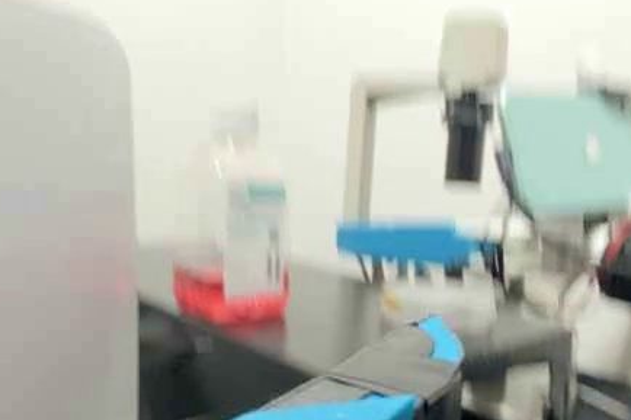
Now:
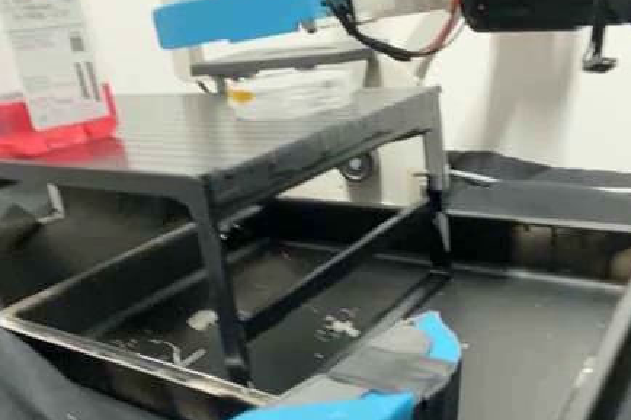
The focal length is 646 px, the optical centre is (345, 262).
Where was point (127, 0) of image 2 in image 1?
[316, 179]
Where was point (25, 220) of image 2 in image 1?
[184, 348]
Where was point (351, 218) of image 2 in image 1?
out of view
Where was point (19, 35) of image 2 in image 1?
[234, 229]
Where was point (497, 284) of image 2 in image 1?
out of view
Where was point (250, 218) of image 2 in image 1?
hidden
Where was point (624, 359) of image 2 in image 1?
out of view
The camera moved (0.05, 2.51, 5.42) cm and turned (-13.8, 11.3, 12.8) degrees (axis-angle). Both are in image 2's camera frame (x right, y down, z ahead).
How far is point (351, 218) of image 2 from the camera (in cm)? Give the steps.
Match in image 1: out of view, so can't triangulate
Depth by eye ≈ 58.6 cm
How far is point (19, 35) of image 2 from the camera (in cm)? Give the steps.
Match in image 1: (234, 229)
Lens distortion: too large to triangulate
Depth by eye ≈ 37.4 cm
